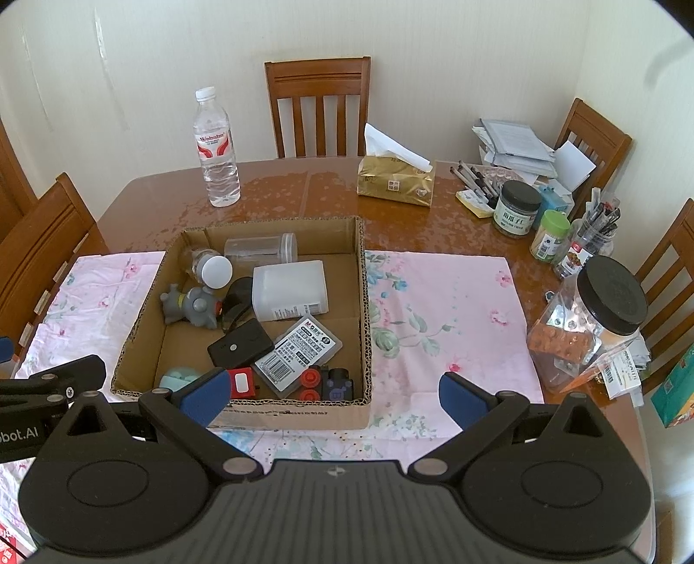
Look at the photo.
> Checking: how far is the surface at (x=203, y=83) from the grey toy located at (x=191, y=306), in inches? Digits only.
46.1
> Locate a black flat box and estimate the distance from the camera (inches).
(x=239, y=347), 13.2 inches
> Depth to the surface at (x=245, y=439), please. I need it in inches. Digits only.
11.9
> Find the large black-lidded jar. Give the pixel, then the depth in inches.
(x=594, y=321), 9.4 inches
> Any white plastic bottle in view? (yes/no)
Yes.
